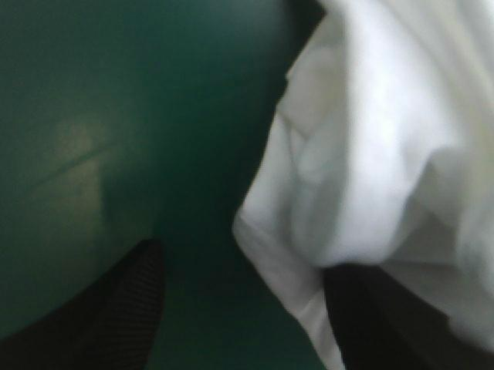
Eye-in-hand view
jaws-to-white cloth at pixel (376, 173) translation ... 3.4 cm right, 3.4 cm up, 0.7 cm back.
